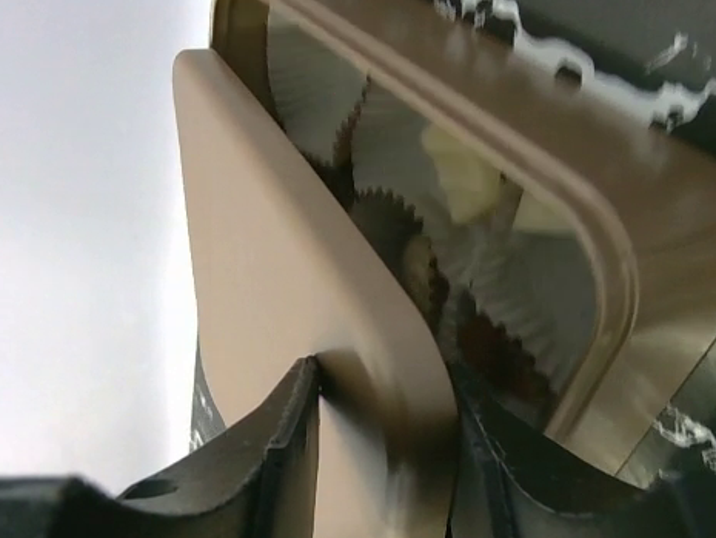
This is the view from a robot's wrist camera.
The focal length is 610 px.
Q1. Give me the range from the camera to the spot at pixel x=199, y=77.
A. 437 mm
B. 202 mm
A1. B. 202 mm

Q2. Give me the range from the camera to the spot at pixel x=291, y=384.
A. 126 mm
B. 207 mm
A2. A. 126 mm

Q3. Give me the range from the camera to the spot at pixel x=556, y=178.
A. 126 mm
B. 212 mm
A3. A. 126 mm

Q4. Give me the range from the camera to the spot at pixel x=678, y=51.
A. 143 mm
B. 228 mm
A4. A. 143 mm

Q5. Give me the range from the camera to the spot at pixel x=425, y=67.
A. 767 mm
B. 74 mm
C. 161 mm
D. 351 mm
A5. C. 161 mm

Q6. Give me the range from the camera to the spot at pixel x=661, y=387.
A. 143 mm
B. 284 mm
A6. A. 143 mm

